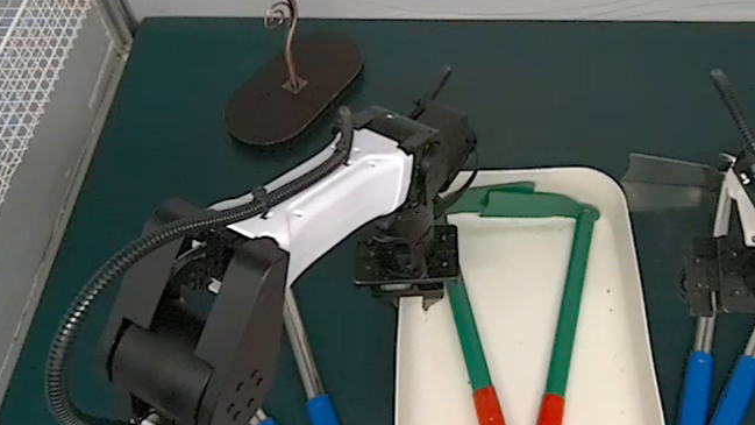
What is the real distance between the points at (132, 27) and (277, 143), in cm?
33.3
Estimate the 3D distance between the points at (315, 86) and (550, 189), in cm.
36.3
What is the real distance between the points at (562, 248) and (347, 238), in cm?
42.1
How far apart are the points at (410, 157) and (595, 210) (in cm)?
39.2
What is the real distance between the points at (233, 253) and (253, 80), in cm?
64.9
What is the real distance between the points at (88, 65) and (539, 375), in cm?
78.3
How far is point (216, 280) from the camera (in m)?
0.556
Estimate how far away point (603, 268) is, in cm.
98.3
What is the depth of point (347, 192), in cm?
61.5
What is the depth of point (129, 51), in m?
1.220
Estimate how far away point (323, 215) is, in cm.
58.7
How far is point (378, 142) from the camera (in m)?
0.679
